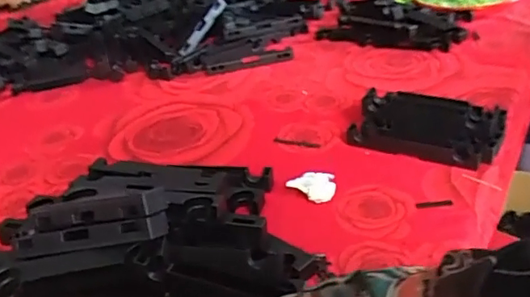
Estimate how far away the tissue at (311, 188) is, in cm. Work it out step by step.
Opposite edges: (285, 185), (336, 189)
Real size ≈ 7.1 cm
Apparent size = √((336 - 285)² + (189 - 185)²) = 51 px
Focal length ≈ 540 px
Depth = focal length × real size / apparent size = 540 × 7.1 / 51 = 75.2 cm
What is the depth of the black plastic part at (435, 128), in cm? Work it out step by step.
Opposite edges: (350, 125), (498, 151)
Real size ≈ 22.6 cm
Apparent size = √((498 - 350)² + (151 - 125)²) = 150 px
Depth = focal length × real size / apparent size = 540 × 22.6 / 150 = 81.4 cm
